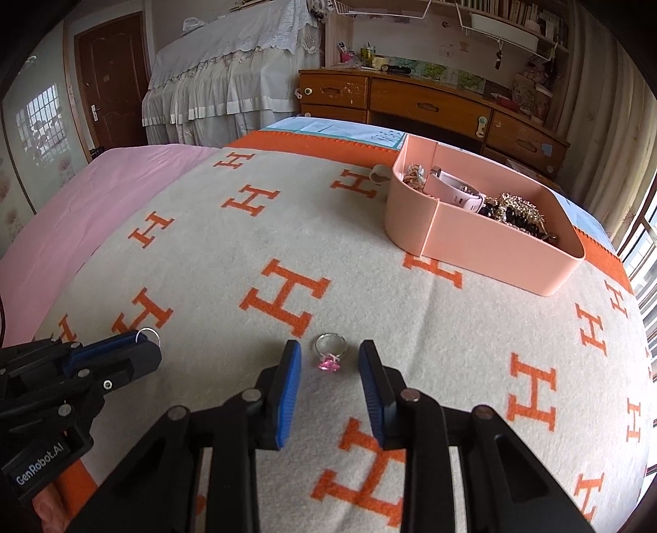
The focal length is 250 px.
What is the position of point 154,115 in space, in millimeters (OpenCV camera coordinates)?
(-1368, -1308, 1267)

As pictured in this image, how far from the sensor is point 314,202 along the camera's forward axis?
8.53 inches

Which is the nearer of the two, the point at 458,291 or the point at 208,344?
the point at 208,344

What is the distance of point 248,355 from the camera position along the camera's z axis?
0.129 metres

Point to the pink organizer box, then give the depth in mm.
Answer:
(483,253), 150 mm

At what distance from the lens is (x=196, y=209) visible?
0.218 meters

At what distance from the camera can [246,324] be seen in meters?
0.141

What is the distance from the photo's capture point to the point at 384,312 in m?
0.146

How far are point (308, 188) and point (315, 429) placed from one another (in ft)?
0.678

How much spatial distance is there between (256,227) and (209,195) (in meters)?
0.090

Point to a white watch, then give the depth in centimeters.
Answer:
(453, 193), 17.4 centimeters

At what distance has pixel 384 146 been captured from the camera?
31.5cm

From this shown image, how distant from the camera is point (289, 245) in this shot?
0.181 m

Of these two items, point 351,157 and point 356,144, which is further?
point 356,144

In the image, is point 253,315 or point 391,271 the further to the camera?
point 391,271

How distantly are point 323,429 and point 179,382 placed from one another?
0.083 m

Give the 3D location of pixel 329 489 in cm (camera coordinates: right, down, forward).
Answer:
(0.0, 9.4, 8.5)

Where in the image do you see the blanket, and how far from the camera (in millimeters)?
(230, 262), 171 millimeters

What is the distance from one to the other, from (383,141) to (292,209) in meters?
0.222

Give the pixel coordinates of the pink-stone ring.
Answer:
(329,353)

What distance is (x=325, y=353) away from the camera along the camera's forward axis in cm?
12.9
